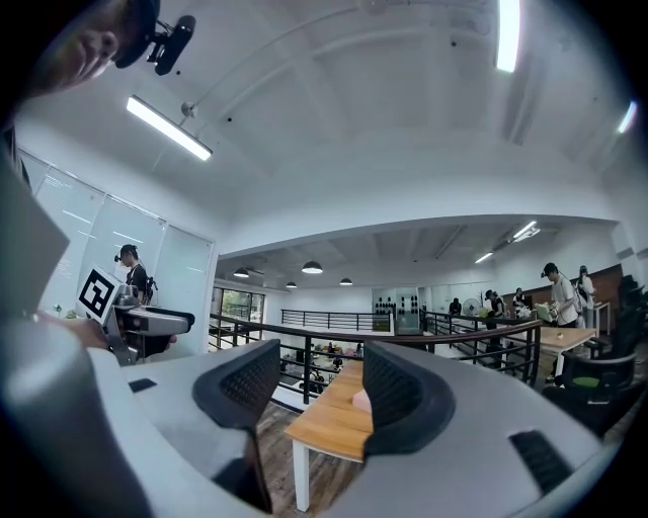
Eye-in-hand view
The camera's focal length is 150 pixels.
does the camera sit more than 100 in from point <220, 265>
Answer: Yes
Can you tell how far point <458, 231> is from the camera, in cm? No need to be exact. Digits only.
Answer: 359
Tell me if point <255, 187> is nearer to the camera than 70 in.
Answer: No
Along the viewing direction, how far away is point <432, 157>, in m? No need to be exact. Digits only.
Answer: 1.48
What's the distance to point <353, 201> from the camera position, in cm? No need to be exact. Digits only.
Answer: 177
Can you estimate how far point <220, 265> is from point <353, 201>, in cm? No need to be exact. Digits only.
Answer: 538
